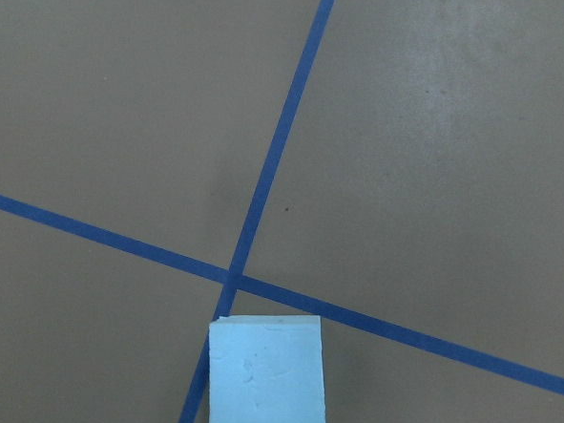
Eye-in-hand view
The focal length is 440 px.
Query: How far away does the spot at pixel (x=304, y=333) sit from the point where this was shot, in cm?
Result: 24
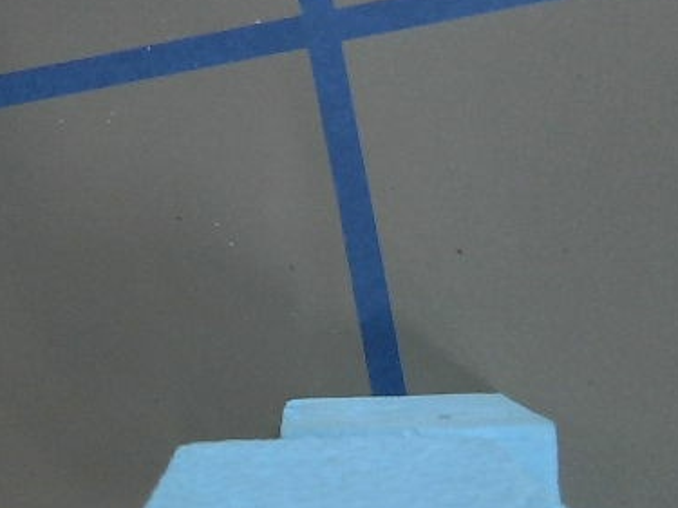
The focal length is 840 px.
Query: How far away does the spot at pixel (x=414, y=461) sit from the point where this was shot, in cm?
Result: 13
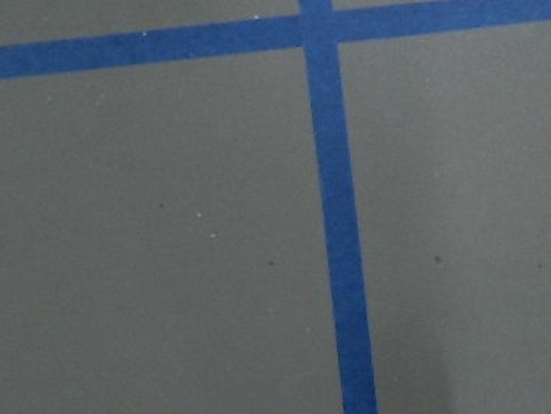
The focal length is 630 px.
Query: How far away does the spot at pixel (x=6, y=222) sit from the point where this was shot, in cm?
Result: 20
